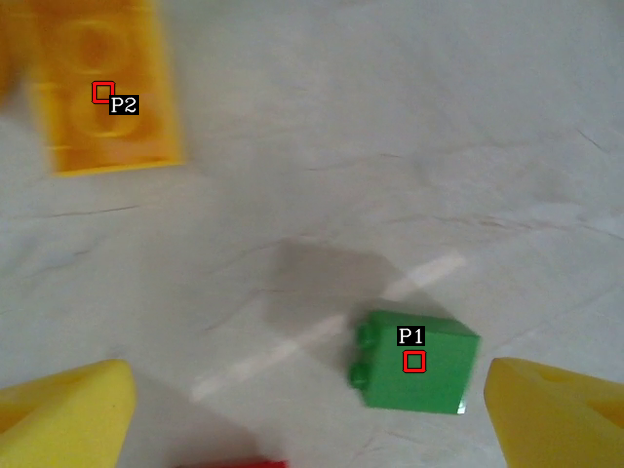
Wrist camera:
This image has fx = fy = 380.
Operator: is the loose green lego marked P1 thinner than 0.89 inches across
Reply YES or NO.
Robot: NO
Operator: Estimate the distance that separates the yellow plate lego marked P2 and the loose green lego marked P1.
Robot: ~5.1 inches
